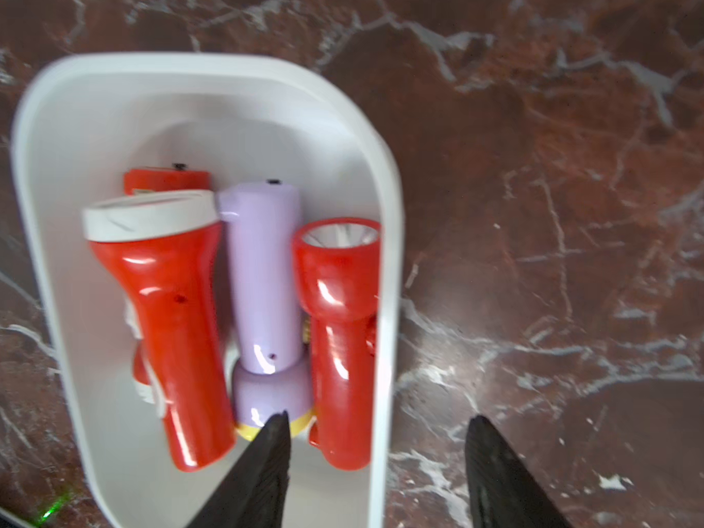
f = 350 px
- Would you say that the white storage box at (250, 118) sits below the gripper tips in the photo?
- No
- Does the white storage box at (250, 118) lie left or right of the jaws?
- Left
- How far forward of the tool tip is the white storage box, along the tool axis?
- 0.123 m
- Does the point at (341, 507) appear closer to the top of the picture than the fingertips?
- No
